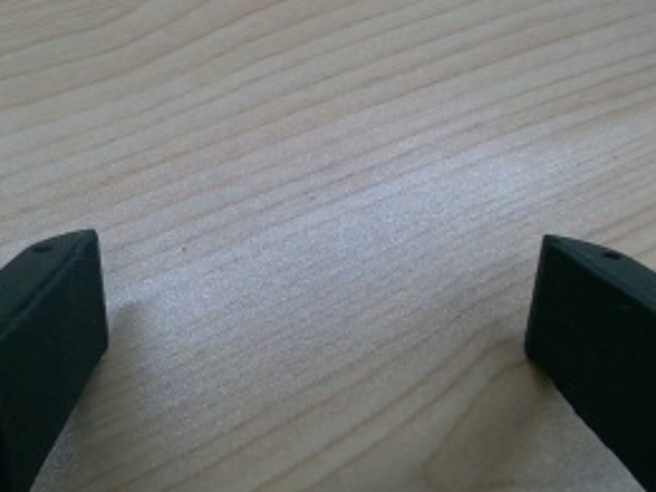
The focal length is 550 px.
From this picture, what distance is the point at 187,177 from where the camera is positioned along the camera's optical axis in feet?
0.402

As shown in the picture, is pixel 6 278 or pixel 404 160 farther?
pixel 404 160

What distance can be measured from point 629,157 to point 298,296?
8.8 centimetres

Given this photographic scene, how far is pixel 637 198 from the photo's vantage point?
0.441ft

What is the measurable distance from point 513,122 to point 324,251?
2.35 inches

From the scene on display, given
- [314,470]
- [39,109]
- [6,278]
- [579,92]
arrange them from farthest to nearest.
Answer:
[579,92]
[39,109]
[314,470]
[6,278]

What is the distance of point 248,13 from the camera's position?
0.478ft

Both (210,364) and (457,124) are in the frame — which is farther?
(457,124)

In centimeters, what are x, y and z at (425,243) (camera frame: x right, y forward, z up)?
(2.1, 12.3, 0.1)

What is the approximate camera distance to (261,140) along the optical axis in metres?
0.129

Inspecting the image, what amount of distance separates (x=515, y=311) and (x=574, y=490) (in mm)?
34

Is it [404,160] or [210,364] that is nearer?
[210,364]

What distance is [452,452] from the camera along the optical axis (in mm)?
106

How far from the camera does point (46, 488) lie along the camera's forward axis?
0.304 ft

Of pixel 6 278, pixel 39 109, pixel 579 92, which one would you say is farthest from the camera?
pixel 579 92

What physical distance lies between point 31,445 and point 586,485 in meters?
0.095

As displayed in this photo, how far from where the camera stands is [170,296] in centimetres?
11.1

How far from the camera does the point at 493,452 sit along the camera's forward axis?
10.7 centimetres

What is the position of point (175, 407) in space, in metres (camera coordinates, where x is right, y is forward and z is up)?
(-0.029, 0.102, -0.031)

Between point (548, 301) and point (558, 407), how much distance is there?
0.037 metres

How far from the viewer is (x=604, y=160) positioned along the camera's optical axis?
0.138 meters

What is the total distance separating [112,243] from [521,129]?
0.330 ft

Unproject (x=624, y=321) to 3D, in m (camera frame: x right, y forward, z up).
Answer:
(0.036, 0.071, -0.009)
